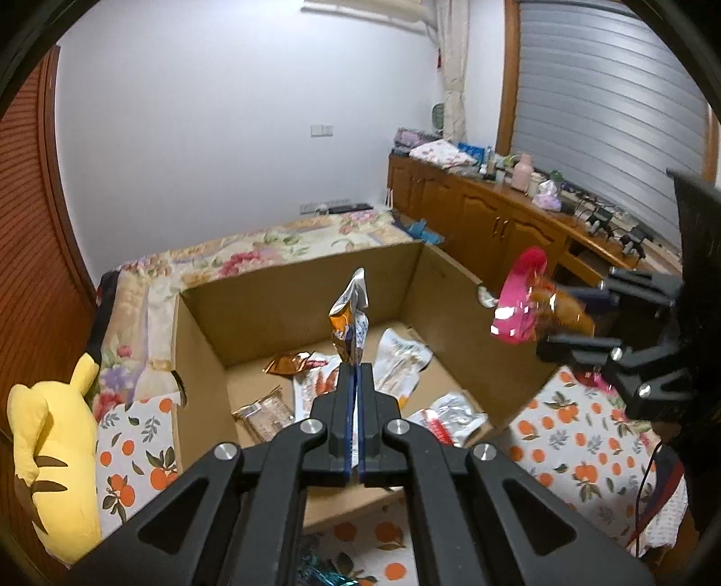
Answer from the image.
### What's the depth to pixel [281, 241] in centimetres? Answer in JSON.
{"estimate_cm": 116.9}

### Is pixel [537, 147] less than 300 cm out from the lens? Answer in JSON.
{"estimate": true}

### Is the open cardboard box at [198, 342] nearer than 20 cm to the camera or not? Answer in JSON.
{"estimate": false}

